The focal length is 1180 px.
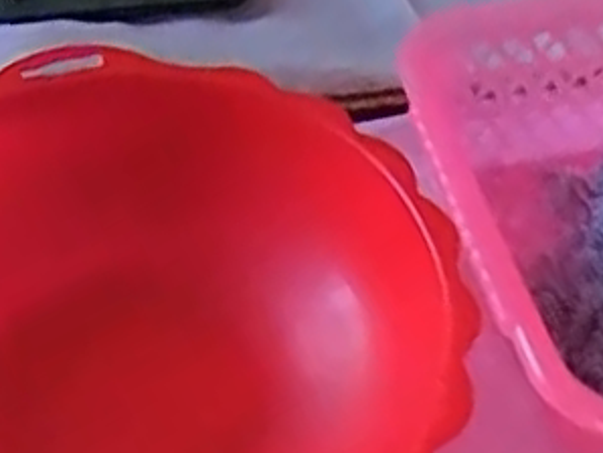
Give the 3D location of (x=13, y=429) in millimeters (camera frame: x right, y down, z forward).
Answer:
(-122, 86, 493)

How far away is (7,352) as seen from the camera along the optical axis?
1.615ft

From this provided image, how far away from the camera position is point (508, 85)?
0.546 metres

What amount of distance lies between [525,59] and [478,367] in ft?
0.480

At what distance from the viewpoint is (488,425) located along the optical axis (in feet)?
1.546

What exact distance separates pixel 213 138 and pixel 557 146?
6.88 inches

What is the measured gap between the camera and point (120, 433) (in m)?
0.512

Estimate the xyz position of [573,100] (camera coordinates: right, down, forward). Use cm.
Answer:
(12.6, -5.9, 56.0)

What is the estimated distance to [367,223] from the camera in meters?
0.480

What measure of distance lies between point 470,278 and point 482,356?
6.4cm

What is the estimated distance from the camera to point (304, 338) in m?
0.443

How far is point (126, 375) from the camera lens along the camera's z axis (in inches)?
20.41

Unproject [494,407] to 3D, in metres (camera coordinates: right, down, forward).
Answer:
(0.076, 0.072, 0.476)

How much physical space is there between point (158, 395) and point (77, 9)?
21.1 centimetres

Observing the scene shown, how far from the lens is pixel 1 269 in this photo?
48.8 centimetres

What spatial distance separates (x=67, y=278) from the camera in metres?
0.509
